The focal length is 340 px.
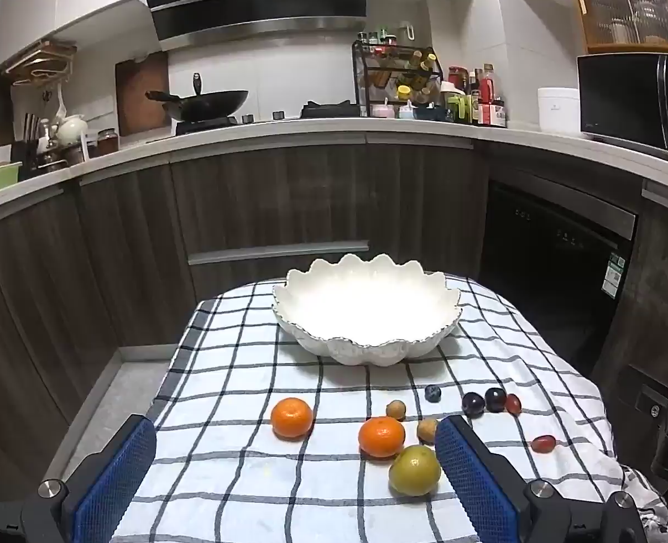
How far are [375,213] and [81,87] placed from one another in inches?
59.93

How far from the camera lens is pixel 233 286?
43.23 inches

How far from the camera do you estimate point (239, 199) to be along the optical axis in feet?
3.251

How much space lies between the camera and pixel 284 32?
4.069 feet

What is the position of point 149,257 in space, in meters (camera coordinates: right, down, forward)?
(-0.612, -0.063, 1.018)

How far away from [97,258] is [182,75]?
912 mm

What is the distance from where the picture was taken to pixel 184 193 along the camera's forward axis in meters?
0.957

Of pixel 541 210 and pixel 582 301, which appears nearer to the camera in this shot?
pixel 582 301

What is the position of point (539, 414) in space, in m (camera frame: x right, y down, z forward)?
(0.258, 0.161, 0.333)

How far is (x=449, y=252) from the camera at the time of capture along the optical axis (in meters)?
1.136

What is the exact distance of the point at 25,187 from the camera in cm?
61.8

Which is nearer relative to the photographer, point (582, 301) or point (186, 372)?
point (186, 372)

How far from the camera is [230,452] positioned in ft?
0.994

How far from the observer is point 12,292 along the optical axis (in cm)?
57.9

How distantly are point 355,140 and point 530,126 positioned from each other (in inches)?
25.83

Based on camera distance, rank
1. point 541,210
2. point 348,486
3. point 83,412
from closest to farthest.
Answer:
1. point 348,486
2. point 541,210
3. point 83,412

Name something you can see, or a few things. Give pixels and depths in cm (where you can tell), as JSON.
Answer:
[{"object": "microwave", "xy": [647, 105]}, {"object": "spice rack", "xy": [398, 77], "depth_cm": 125.7}, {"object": "wok", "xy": [210, 102], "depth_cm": 102.7}, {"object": "yellow-green citrus", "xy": [415, 470], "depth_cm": 24.5}, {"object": "white scalloped bowl", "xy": [365, 312], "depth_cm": 57.0}, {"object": "checked cloth", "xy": [299, 508], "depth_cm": 24.7}]

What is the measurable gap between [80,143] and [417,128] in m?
1.357
